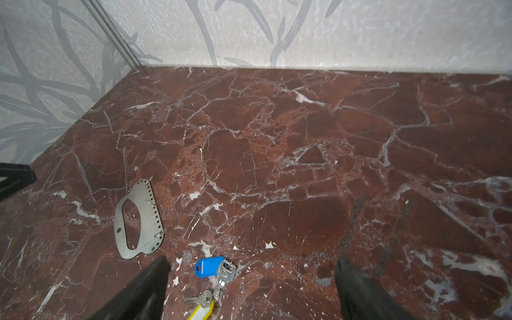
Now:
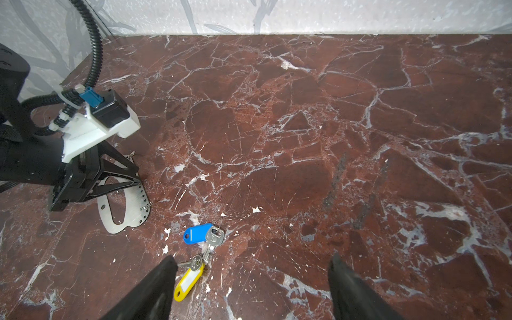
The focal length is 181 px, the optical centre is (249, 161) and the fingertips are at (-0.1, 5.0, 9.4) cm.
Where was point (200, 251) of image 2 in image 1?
[211, 286]
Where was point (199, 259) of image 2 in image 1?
[209, 295]
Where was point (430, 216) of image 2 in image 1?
[460, 268]
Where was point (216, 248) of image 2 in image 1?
[227, 284]
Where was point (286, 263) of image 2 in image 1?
[300, 309]
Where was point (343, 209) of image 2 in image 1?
[361, 252]
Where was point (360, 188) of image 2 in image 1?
[379, 231]
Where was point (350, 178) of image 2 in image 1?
[368, 218]
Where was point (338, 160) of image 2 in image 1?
[355, 198]
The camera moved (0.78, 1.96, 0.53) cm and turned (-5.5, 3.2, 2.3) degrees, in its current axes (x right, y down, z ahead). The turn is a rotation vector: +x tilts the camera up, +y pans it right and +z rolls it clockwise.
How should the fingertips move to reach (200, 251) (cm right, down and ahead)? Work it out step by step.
Match in image 1: (211, 286)
Lens distortion: small, but non-square pixels can throw off triangulation
Depth by eye ≈ 25.2 cm
Right of the camera ≈ -6.8 cm
Down from the camera ≈ 11.8 cm
From the fingertips = (right, down, depth) - fingertips = (-6.8, 11.8, 25.2) - (-0.1, 5.0, 9.4) = (-6.7, 6.8, 15.8) cm
Is that point where the fingertips would close? no
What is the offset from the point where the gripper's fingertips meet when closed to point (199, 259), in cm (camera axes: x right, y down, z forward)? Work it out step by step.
Match in image 1: (209, 295)
Lens distortion: small, but non-square pixels can throw off triangulation
Depth by eye ≈ 24.0 cm
Right of the camera ≈ -6.6 cm
Down from the camera ≈ 12.3 cm
From the fingertips = (right, down, depth) - fingertips = (-6.6, 12.3, 24.0) - (-0.1, 5.0, 9.4) = (-6.5, 7.3, 14.6) cm
Is that point where the fingertips would close? no
